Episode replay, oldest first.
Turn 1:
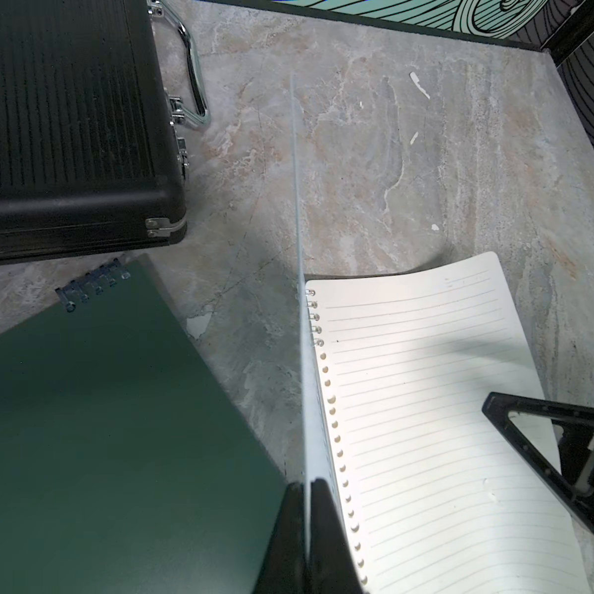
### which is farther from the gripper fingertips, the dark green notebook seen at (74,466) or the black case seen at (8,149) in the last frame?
The black case.

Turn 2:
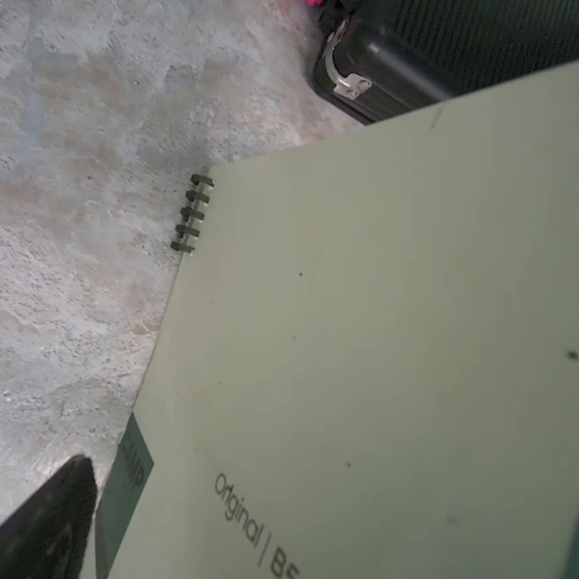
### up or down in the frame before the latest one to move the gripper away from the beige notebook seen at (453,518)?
Up.

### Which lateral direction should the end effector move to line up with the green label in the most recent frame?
Left.

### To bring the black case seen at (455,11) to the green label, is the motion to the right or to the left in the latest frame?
Left.

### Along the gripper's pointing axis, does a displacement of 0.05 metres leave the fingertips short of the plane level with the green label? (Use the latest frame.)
Yes.

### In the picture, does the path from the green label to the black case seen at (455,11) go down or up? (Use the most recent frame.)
Up.

